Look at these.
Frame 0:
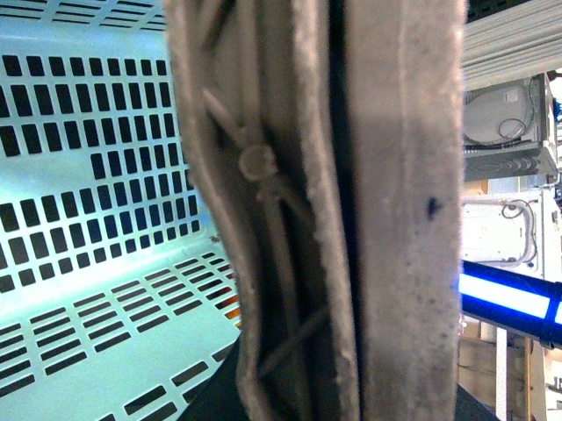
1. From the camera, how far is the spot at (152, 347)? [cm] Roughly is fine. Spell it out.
twenty-four centimetres
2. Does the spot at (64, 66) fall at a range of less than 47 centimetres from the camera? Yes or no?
yes
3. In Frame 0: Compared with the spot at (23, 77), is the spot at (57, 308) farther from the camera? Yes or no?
yes
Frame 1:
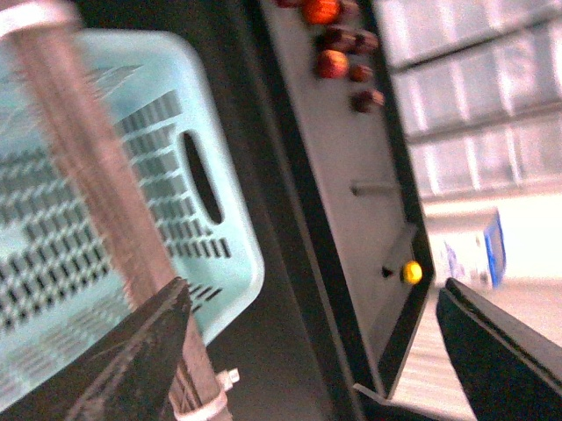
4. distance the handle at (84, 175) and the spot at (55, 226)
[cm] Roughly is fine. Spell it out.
thirty centimetres
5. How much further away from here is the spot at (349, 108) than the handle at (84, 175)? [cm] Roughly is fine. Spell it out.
ninety-nine centimetres
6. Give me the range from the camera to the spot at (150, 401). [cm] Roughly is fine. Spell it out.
eight centimetres
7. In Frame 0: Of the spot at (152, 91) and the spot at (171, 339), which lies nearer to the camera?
the spot at (171, 339)
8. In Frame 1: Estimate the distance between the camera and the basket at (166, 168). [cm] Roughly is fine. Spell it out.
forty-one centimetres
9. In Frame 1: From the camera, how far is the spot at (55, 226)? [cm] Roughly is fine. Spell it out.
forty centimetres
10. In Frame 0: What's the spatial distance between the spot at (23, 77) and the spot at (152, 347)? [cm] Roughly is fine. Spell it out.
twenty-one centimetres
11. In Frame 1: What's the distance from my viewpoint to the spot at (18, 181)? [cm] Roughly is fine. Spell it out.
thirty-seven centimetres
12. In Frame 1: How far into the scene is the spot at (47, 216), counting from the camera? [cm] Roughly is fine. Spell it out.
thirty-nine centimetres
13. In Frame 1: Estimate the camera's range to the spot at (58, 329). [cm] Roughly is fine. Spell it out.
thirty-eight centimetres
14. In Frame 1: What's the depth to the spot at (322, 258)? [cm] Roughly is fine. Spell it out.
eighty-one centimetres
